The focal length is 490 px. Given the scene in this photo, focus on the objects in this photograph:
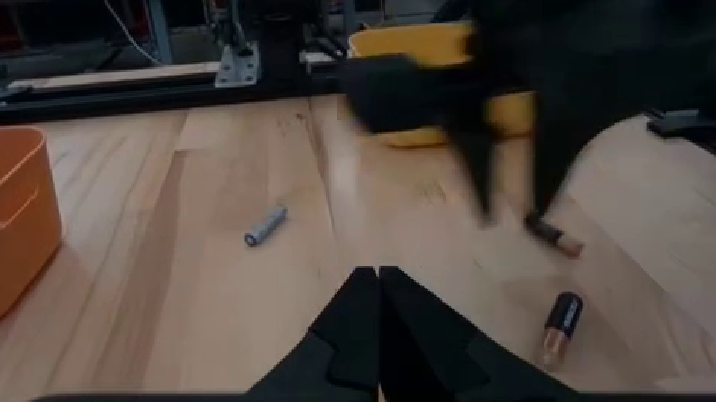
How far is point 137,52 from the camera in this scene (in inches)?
119.24

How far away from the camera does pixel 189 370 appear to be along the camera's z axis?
251mm

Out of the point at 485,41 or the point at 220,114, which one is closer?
the point at 485,41

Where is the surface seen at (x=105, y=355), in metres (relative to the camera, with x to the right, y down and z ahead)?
(-0.138, 0.085, 0.260)

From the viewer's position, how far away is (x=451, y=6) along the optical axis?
1.853ft

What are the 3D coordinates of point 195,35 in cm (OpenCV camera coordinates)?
(-115.2, -117.0, 342.5)

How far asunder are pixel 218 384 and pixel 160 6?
9.431ft

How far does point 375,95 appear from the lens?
225 mm

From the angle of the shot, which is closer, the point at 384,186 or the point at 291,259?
the point at 291,259

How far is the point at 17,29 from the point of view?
2874 mm

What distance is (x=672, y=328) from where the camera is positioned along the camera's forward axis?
0.896 ft

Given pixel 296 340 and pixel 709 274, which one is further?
pixel 709 274

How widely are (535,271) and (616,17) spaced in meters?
0.17

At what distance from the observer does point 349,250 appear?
1.104 feet

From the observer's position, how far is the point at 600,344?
10.41 inches

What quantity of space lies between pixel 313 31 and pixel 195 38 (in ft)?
10.41

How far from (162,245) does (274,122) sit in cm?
22.3

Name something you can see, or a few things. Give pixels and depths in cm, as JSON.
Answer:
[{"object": "grey battery", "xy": [267, 223], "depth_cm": 35.9}]
